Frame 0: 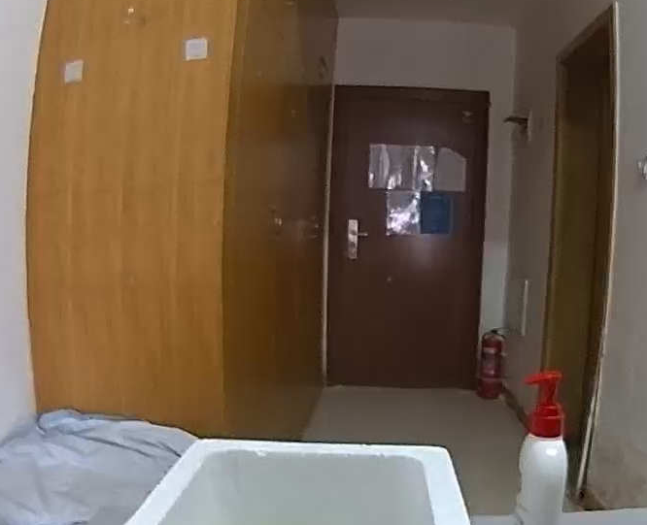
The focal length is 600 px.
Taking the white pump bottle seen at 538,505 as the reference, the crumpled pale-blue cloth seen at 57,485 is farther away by seventy-six centimetres.
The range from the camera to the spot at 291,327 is two hundred sixty-five centimetres.
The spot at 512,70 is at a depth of three hundred eighty-five centimetres.
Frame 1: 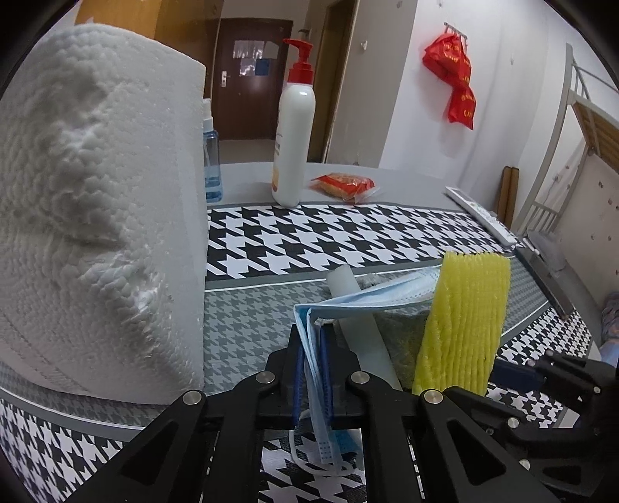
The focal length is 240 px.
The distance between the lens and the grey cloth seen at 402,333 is thirteen centimetres.
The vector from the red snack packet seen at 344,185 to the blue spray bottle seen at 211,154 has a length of eighteen centimetres.
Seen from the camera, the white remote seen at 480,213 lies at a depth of thirty-six centimetres.
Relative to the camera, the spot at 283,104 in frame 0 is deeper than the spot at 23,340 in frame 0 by seventy centimetres.
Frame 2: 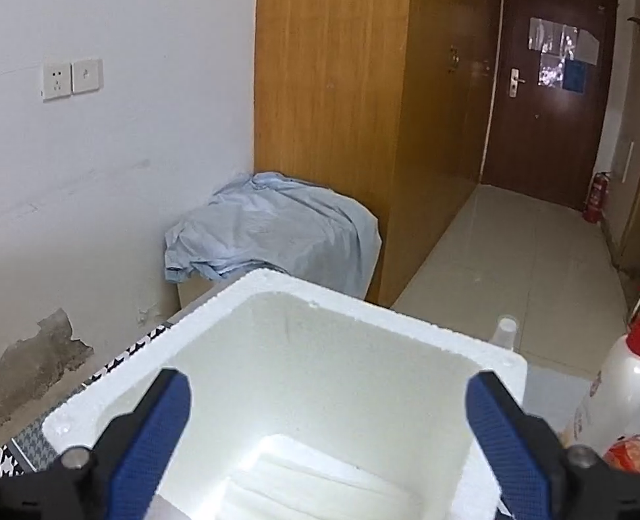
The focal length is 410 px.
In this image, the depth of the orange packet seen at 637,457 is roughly twenty-six centimetres.
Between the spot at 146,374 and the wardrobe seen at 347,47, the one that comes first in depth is the spot at 146,374.
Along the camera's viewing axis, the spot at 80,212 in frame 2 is ninety-seven centimetres out.
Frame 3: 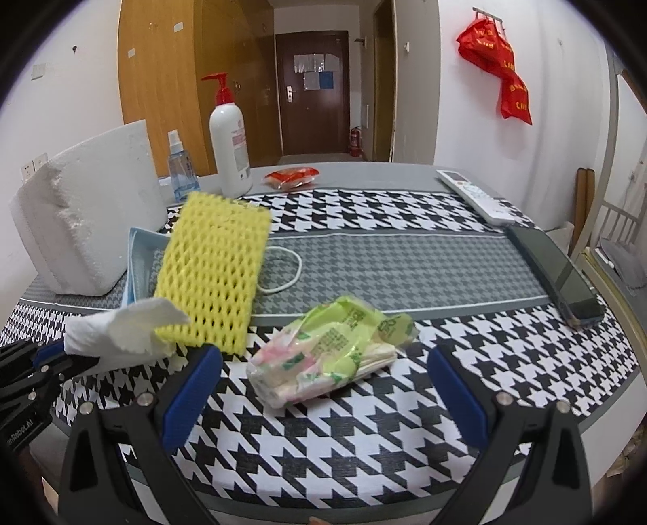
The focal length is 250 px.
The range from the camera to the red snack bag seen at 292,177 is thirty-four centimetres.
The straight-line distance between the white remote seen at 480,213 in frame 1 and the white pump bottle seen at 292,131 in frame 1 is thirty-seven centimetres.
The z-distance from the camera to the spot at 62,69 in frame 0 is one hundred fifty-two centimetres.
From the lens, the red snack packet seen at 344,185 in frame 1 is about thirty-one centimetres away.
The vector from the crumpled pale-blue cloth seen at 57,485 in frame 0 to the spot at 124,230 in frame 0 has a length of sixty-six centimetres.
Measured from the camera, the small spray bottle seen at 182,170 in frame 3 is thirty-four centimetres away.
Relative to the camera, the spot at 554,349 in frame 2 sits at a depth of one hundred fifty-four centimetres.
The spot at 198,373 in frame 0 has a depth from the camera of one hundred fifty-two centimetres.
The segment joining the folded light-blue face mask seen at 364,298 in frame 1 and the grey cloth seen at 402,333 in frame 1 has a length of four centimetres.
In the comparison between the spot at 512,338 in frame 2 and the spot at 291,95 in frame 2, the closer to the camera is the spot at 512,338 in frame 2.
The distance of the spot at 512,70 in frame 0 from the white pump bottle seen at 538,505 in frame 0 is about three hundred ninety-one centimetres.
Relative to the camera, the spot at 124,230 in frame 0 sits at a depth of one hundred fifty-three centimetres.
